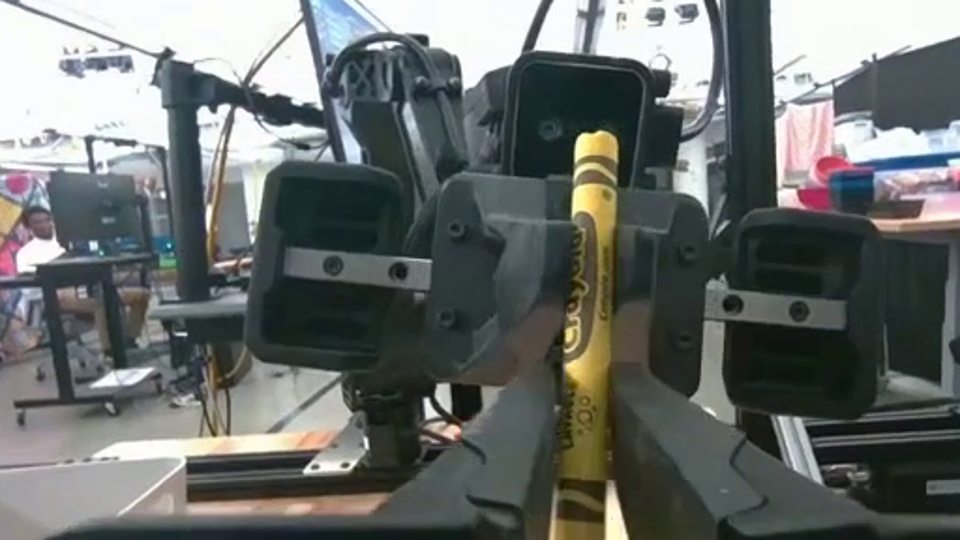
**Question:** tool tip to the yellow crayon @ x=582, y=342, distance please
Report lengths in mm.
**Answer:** 13

